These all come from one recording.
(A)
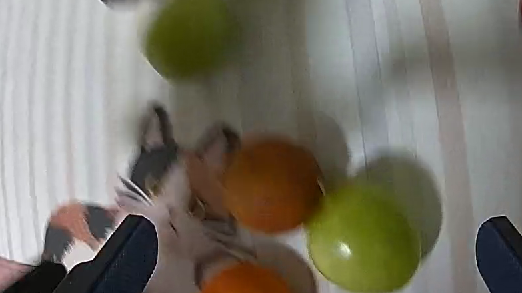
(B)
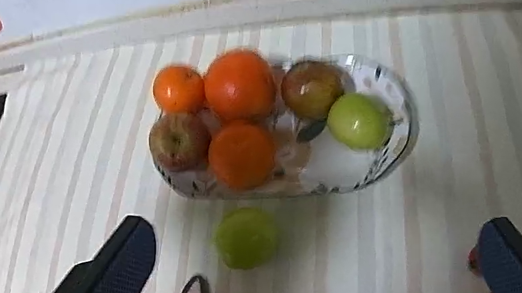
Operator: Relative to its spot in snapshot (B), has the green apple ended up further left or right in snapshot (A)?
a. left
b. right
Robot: a
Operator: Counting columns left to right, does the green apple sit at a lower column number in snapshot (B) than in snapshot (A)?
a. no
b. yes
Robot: a
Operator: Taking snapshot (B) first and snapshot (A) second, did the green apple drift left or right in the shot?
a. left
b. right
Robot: a
